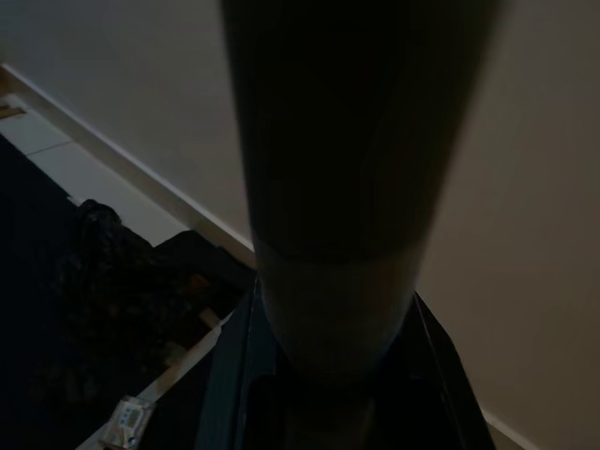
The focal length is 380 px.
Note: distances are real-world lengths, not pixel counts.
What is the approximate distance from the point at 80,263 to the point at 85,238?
2.04 inches

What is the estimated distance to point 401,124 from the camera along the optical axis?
0.041 meters

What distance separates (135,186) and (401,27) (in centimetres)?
111.3

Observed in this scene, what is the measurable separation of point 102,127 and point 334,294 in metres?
1.137

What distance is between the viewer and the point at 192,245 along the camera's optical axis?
93.6 cm

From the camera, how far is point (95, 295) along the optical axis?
0.727m

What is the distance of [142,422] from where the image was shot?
0.633 m

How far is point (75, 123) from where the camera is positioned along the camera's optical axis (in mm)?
1085

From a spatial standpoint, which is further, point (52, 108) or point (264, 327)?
point (52, 108)

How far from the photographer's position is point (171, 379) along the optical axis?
713 millimetres

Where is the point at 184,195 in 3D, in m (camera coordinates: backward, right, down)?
(-0.945, -0.289, -0.068)

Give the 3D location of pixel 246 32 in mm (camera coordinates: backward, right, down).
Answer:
(-41, -6, -21)

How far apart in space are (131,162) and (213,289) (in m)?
0.428

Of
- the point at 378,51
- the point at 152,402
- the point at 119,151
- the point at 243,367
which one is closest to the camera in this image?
the point at 378,51

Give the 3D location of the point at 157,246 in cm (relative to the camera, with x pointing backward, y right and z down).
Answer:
(-92.2, -34.6, 5.7)

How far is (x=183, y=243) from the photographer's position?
93.8 centimetres

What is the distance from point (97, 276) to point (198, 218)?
275 mm

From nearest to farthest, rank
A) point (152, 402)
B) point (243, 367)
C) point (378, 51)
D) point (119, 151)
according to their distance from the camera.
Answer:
point (378, 51)
point (243, 367)
point (152, 402)
point (119, 151)

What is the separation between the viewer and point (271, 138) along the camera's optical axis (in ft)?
0.145

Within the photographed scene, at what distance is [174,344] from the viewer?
29.82 inches

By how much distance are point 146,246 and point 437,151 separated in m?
0.858

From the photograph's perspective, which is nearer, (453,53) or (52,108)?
(453,53)

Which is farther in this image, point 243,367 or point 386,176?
point 243,367
